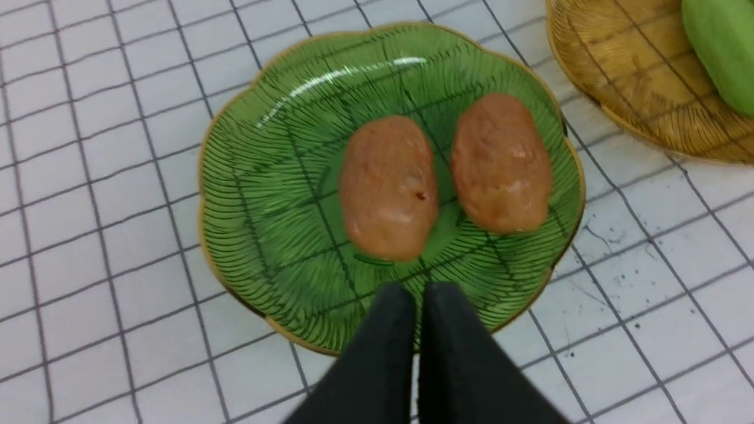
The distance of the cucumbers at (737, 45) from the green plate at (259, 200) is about 35 cm.
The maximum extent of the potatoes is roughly 9 cm.
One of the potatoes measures 6 cm across.
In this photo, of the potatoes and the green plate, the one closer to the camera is the potatoes.
